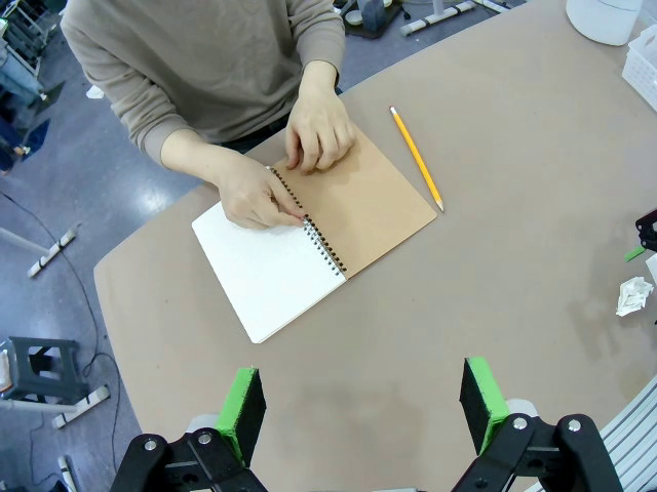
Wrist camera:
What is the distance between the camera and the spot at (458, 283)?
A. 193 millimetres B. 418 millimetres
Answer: B
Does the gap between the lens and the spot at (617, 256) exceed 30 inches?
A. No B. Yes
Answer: A
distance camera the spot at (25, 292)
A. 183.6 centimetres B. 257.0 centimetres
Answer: A
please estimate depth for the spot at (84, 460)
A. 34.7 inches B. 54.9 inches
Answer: B
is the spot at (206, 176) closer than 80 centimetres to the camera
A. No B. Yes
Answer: B
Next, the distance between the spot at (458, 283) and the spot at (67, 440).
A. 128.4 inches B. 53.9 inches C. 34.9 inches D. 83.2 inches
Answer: D
